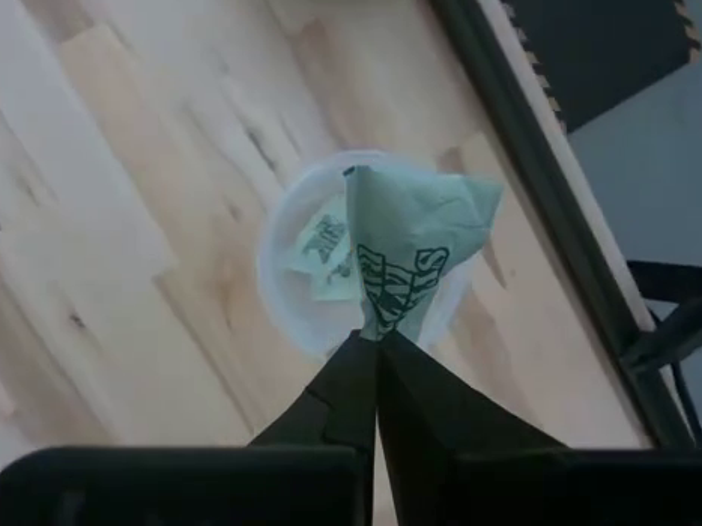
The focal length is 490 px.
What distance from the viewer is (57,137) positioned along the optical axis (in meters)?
0.28

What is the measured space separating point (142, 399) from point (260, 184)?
0.15m

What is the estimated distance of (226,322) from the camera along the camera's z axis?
1.003ft

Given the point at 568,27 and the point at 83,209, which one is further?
the point at 568,27

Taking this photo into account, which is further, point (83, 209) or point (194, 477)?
point (83, 209)

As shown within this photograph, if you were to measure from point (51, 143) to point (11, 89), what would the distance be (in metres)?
0.04

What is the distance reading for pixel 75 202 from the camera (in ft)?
0.94

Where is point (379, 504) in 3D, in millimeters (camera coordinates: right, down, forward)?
(19, 165, 332)

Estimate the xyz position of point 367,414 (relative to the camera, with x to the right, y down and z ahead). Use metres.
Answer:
(0.002, 0.021, 0.068)

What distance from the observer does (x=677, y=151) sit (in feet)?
4.61

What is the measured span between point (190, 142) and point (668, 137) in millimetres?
1505

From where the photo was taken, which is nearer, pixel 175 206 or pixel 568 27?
pixel 175 206

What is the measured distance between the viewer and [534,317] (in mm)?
346

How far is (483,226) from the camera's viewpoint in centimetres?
9.6

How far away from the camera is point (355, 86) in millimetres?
314

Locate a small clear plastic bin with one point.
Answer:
(296, 292)

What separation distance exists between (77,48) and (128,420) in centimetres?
22.8

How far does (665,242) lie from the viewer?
55.70 inches
